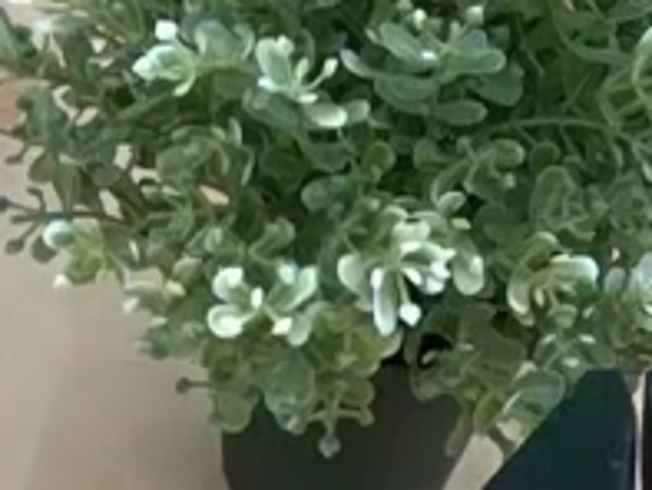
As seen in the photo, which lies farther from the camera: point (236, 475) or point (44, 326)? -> The more distant is point (44, 326).
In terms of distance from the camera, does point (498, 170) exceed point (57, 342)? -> No.
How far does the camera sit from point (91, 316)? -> About 37.0 cm from the camera.
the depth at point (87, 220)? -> Looks like 20.7 cm.
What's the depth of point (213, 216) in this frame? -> 20.2 cm from the camera.
